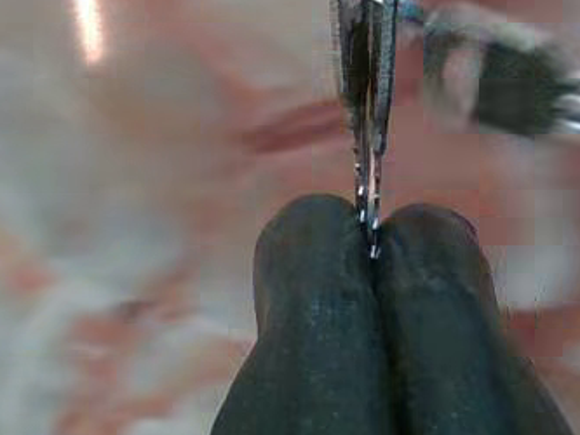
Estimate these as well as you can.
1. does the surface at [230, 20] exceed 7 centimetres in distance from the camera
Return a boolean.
True
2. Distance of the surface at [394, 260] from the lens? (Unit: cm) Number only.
8.3
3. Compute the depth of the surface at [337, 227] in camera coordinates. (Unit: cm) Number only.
8.9
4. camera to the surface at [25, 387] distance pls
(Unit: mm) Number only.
263
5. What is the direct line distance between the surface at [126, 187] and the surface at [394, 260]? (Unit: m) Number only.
0.134
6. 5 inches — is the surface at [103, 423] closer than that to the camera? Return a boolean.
False
